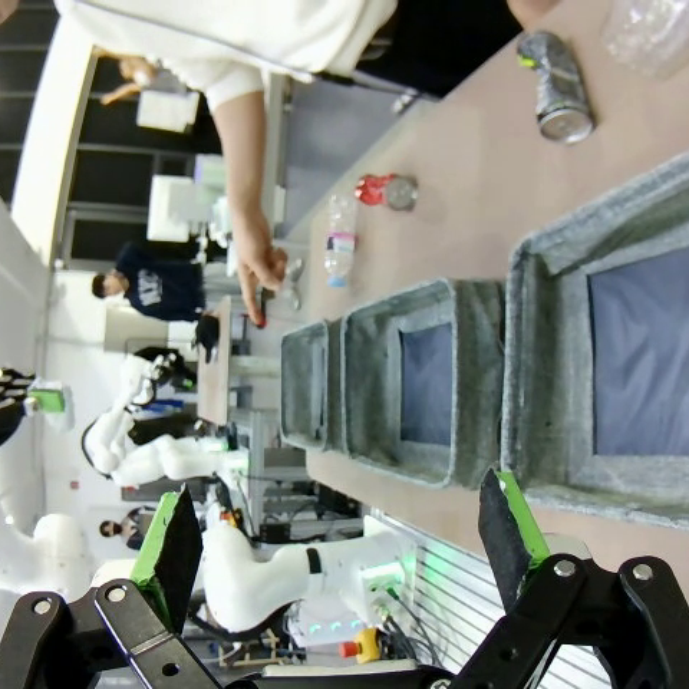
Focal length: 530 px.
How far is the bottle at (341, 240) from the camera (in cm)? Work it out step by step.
Real size ≈ 17.2 cm
Endpoints: (338, 286), (344, 195)
Size in the image = √((344 − 338)² + (286 − 195)²) = 91 px
Depth = focal length × real size ÷ size in the image = 530 × 17.2 ÷ 91 = 100.2 cm
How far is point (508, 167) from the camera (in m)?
0.54
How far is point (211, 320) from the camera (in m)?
2.51
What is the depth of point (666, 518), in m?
0.26
